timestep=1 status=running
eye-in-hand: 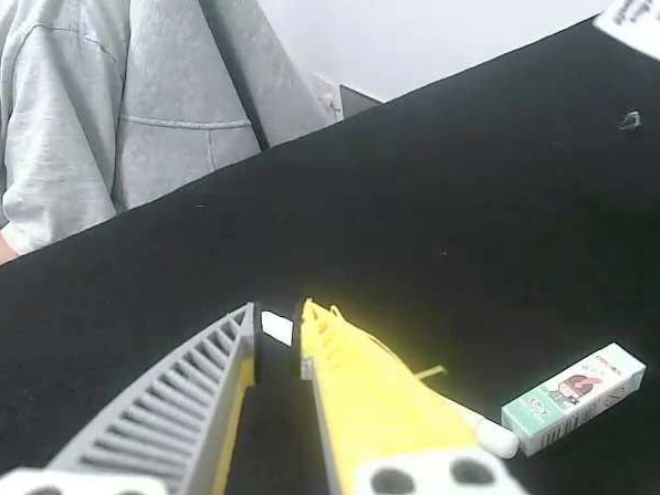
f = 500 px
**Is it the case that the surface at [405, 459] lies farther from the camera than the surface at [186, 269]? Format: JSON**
{"answer": false}

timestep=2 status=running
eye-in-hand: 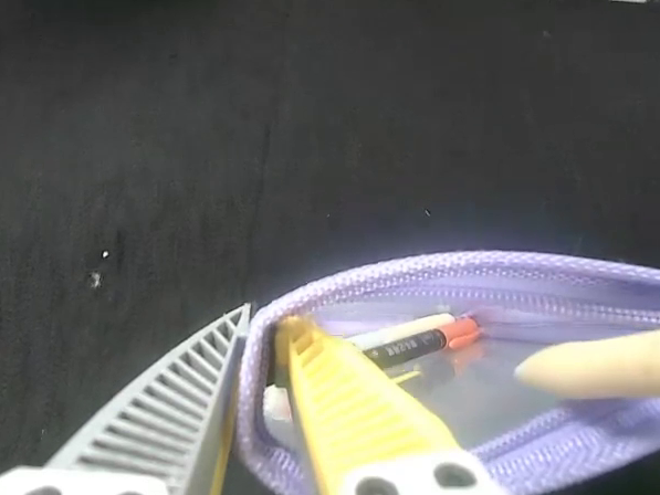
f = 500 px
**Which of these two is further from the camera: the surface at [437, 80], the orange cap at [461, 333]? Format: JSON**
{"answer": "surface at [437, 80]"}

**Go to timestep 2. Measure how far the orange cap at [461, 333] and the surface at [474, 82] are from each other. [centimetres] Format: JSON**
{"answer_cm": 21.2}

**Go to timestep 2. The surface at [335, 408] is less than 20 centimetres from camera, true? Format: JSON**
{"answer": true}

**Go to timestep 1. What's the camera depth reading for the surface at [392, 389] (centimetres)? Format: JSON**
{"answer_cm": 10.1}

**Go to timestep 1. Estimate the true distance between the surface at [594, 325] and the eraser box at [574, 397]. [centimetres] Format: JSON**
{"answer_cm": 6.4}

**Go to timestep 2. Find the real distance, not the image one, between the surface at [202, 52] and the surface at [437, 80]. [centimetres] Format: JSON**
{"answer_cm": 15.6}

